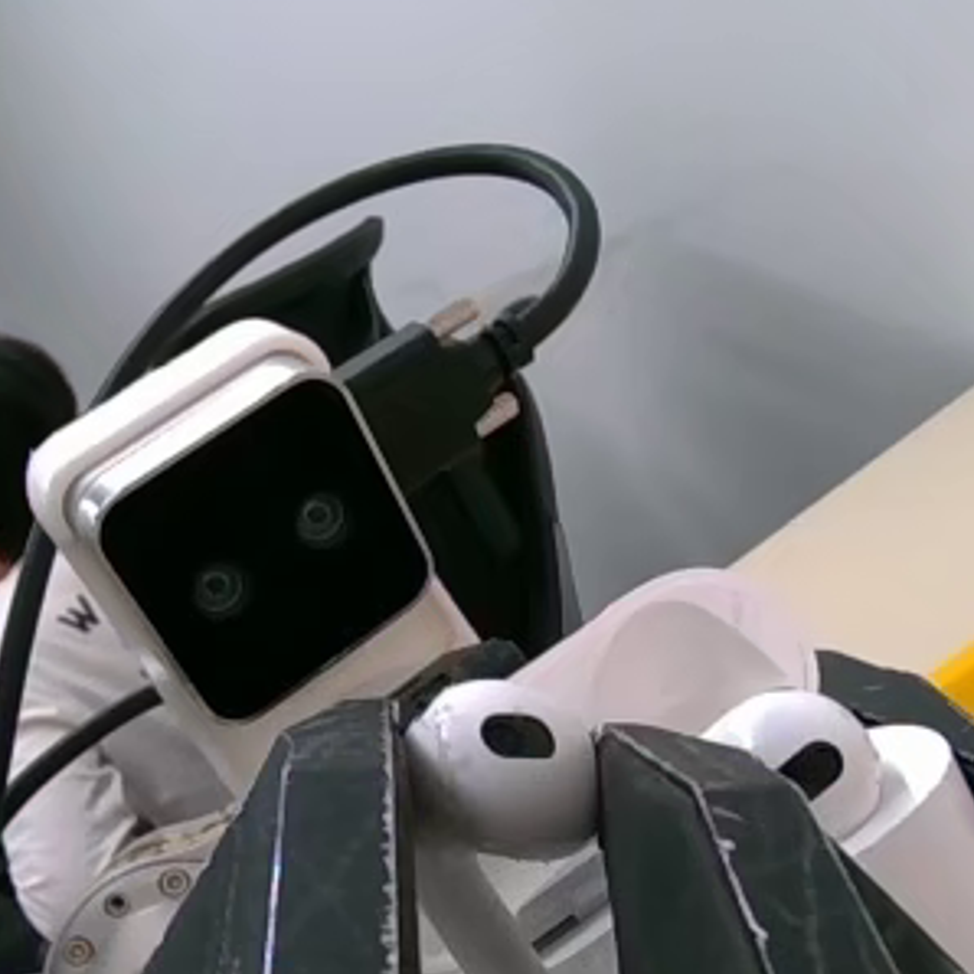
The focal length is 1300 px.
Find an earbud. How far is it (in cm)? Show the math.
Pixel: (805, 737)
Edge pixels: (746, 700), (877, 804)
Span in the image = sqrt((877 - 746)^2 + (804 - 700)^2) = 167 px
True span: about 1.5 cm
Distance = focal length * true span / span in the image = 1300 * 1.5 / 167 = 11.7 cm
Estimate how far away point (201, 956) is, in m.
0.069
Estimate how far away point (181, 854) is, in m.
0.250
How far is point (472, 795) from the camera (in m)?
0.097
